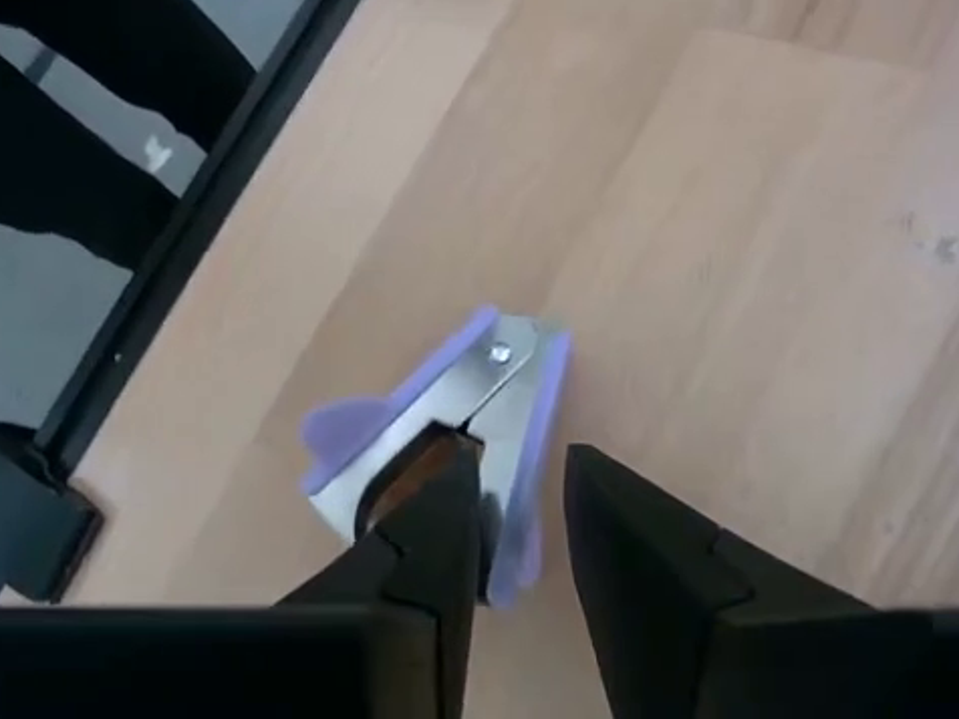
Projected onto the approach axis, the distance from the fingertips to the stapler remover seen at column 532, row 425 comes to 1.4 centimetres.
